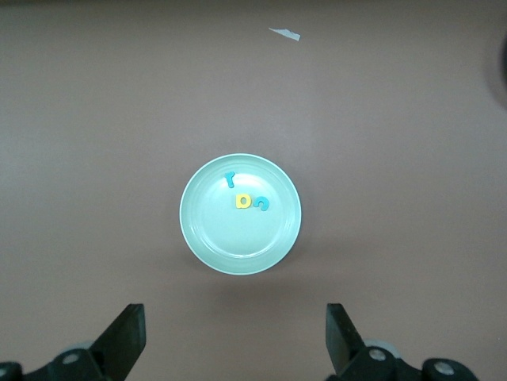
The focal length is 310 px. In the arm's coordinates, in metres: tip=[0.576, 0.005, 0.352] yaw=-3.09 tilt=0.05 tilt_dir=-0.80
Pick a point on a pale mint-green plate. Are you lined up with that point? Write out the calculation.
Pale mint-green plate: at (240, 241)
Spot straight below the gripper: (256, 220)
Error right in the picture ≈ -0.028 m
Error up in the picture ≈ -0.036 m
Picture right, in the arm's axes = (cos(yaw), sin(yaw)) = (cos(-3.09), sin(-3.09)) = (-0.999, -0.052)
Picture up, in the arm's axes = (-sin(yaw), cos(yaw)) = (0.052, -0.999)
Move = error right · picture right + error up · picture up = -0.028 · (-0.999, -0.052) + (-0.036) · (0.052, -0.999) = (0.026, 0.037) m
New position = tip + move = (0.576, 0.005) + (0.026, 0.037) = (0.602, 0.042) m
Distance to move = √(0.026² + 0.037²) = 0.045 m
Lined up (within 0.02 m)? 0.045 ≥ 0.02, so no
